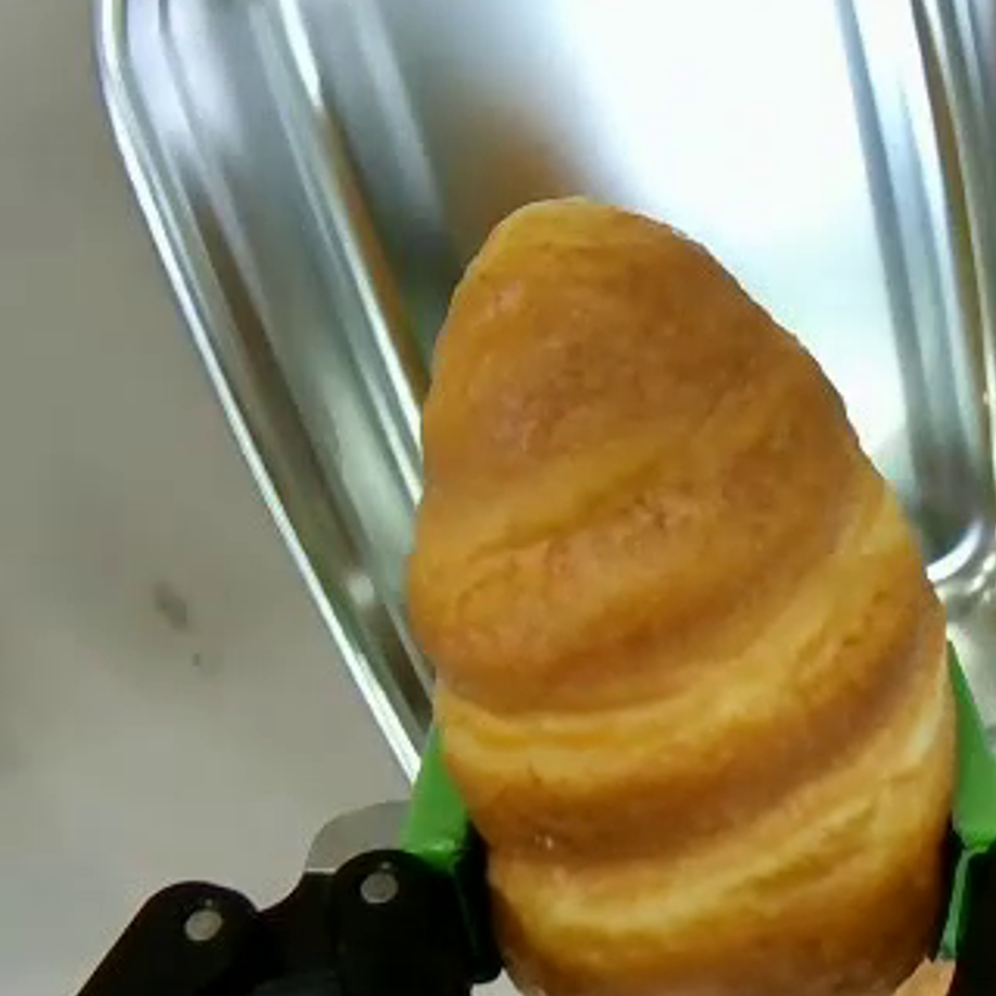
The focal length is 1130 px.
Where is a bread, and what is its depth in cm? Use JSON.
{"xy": [673, 608], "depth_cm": 9.6}
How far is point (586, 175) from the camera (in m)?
0.183
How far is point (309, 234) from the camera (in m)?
0.175
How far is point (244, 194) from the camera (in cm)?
16.2
